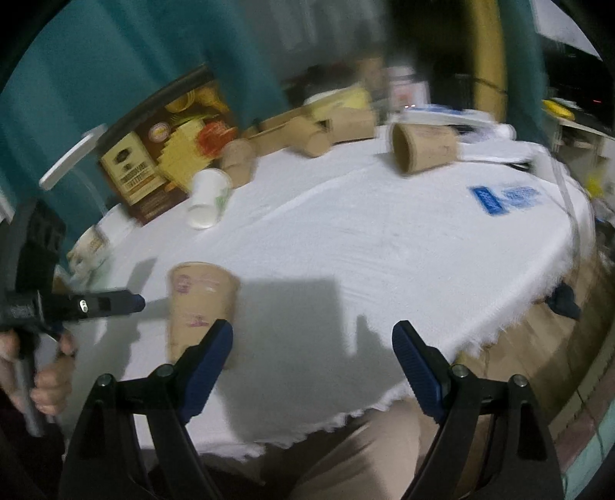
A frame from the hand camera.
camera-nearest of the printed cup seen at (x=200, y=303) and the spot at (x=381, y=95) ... the printed cup seen at (x=200, y=303)
